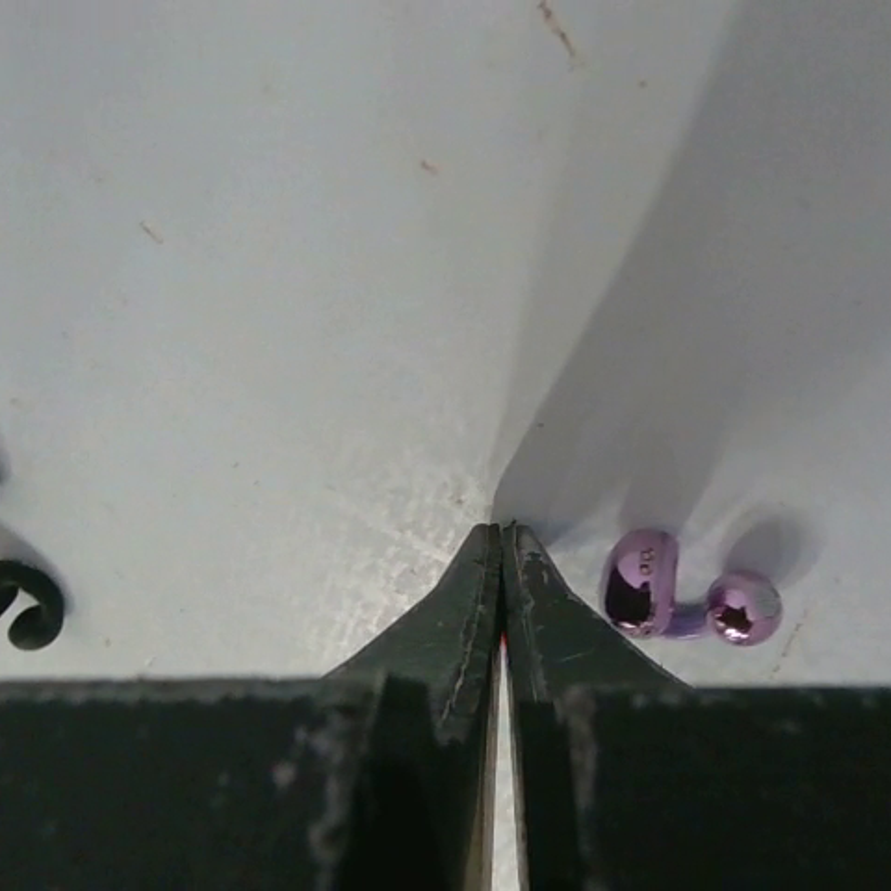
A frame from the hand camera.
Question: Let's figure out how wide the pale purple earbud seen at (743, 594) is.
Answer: Approx. 12 mm

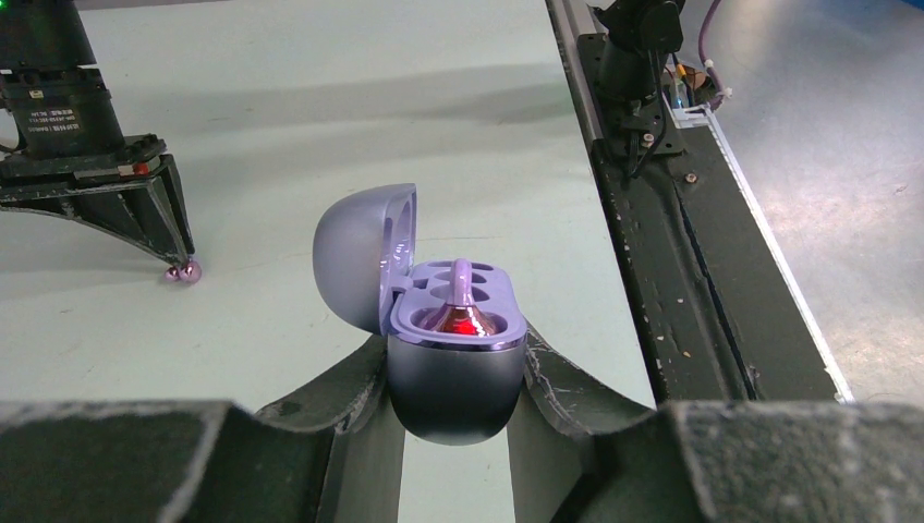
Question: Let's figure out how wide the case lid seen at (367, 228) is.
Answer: Approx. 23 mm

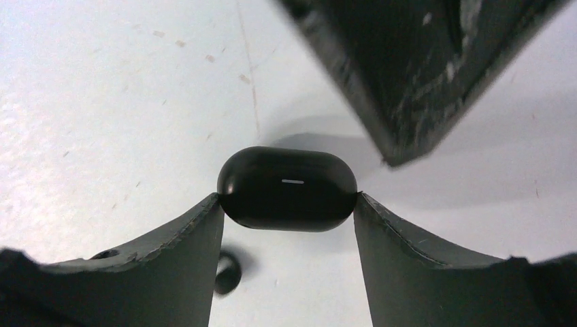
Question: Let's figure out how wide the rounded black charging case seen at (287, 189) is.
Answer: Approx. 38 mm

